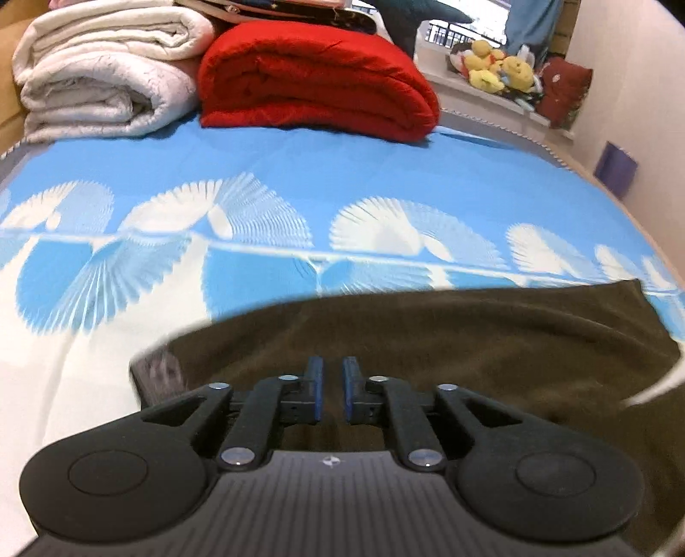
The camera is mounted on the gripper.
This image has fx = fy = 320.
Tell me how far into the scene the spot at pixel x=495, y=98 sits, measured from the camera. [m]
1.038 m
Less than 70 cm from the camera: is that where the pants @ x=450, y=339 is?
Yes
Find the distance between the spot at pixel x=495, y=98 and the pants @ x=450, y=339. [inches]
48.7 in
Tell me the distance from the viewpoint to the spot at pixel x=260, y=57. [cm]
50.2 cm
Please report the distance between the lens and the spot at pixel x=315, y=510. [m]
0.045 m
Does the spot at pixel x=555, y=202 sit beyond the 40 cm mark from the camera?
Yes
